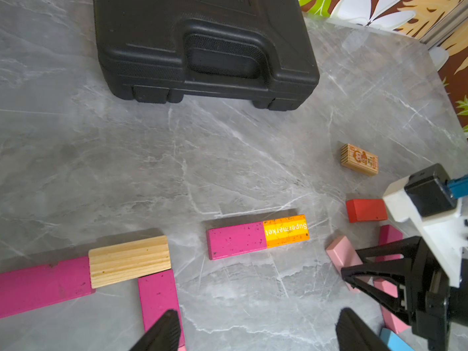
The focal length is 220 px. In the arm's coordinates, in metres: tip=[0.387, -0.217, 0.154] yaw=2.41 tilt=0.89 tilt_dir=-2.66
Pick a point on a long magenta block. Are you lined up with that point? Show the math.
Long magenta block: pixel (156, 286)
Spot straight below the gripper: (200, 300)
Error right in the picture: about -0.040 m
Error up in the picture: about 0.011 m
Picture right, in the arm's axes = (cos(yaw), sin(yaw)) = (cos(2.41), sin(2.41)) = (-0.744, 0.668)
Picture up, in the arm's axes = (-sin(yaw), cos(yaw)) = (-0.668, -0.744)
Move = error right * picture right + error up * picture up = -0.040 * (-0.744, 0.668) + 0.011 * (-0.668, -0.744) = (0.022, -0.035) m
Goal = tip + move = (0.387, -0.217) + (0.022, -0.035) = (0.409, -0.252) m
Distance to move = sqrt(0.022^2 + (-0.035)^2) = 0.041 m
Lined up (within 0.02 m)? 0.041 >= 0.02, so no
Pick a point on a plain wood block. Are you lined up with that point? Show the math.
Plain wood block: pixel (130, 260)
Spot straight below the gripper: (200, 300)
Error right in the picture: about -0.063 m
Error up in the picture: about 0.032 m
Picture right, in the arm's axes = (cos(yaw), sin(yaw)) = (cos(2.41), sin(2.41)) = (-0.744, 0.668)
Picture up, in the arm's axes = (-sin(yaw), cos(yaw)) = (-0.668, -0.744)
Move = error right * picture right + error up * picture up = -0.063 * (-0.744, 0.668) + 0.032 * (-0.668, -0.744) = (0.025, -0.066) m
Goal = tip + move = (0.387, -0.217) + (0.025, -0.066) = (0.412, -0.283) m
Distance to move = sqrt(0.025^2 + (-0.066)^2) = 0.071 m
Lined up (within 0.02 m)? 0.071 >= 0.02, so no
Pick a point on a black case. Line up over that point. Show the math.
Black case: pixel (231, 48)
Spot straight below the gripper: (200, 300)
Error right in the picture: about 0.003 m
Error up in the picture: about 0.241 m
Picture right, in the arm's axes = (cos(yaw), sin(yaw)) = (cos(2.41), sin(2.41)) = (-0.744, 0.668)
Picture up, in the arm's axes = (-sin(yaw), cos(yaw)) = (-0.668, -0.744)
Move = error right * picture right + error up * picture up = 0.003 * (-0.744, 0.668) + 0.241 * (-0.668, -0.744) = (-0.163, -0.177) m
Goal = tip + move = (0.387, -0.217) + (-0.163, -0.177) = (0.224, -0.394) m
Distance to move = sqrt((-0.163)^2 + (-0.177)^2) = 0.241 m
Lined up before moving (within 0.02 m)? 0.241 >= 0.02, so no
